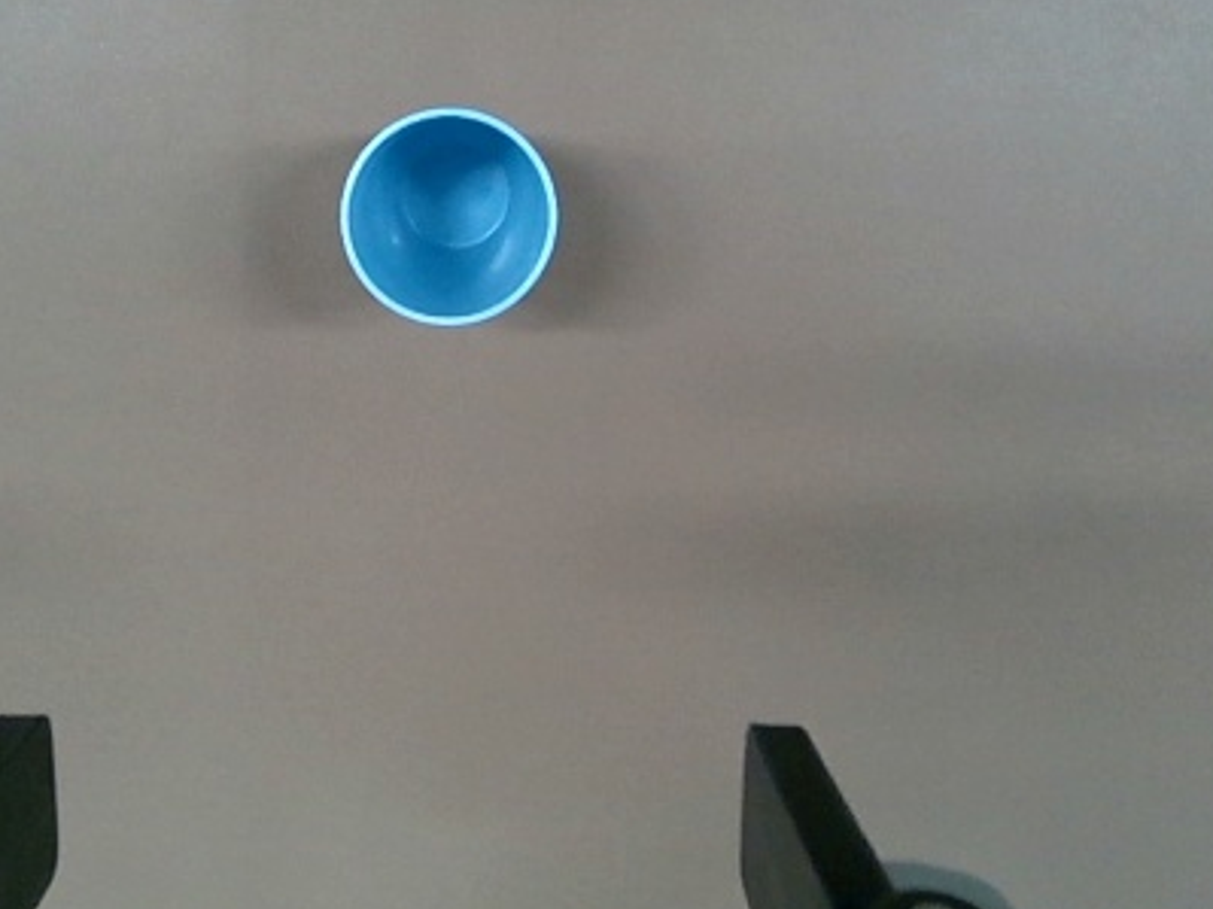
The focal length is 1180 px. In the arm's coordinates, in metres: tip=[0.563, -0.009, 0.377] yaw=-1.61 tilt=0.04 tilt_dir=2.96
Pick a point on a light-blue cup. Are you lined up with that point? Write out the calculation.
Light-blue cup: at (451, 211)
Spot straight below the gripper: (461, 322)
Error right in the image ≈ -0.003 m
Error up in the image ≈ 0.052 m
Image right, in the arm's axes = (cos(yaw), sin(yaw)) = (cos(-1.61), sin(-1.61)) = (-0.039, -0.999)
Image up, in the arm's axes = (-sin(yaw), cos(yaw)) = (0.999, -0.039)
Move = error right * image right + error up * image up = -0.003 * (-0.039, -0.999) + 0.052 * (0.999, -0.039) = (0.052, 0.001) m
Target = tip + move = (0.563, -0.009) + (0.052, 0.001) = (0.615, -0.008) m
Distance to move = sqrt(0.052^2 + 0.001^2) = 0.052 m
Lined up (within 0.02 m)? 0.052 >= 0.02, so no
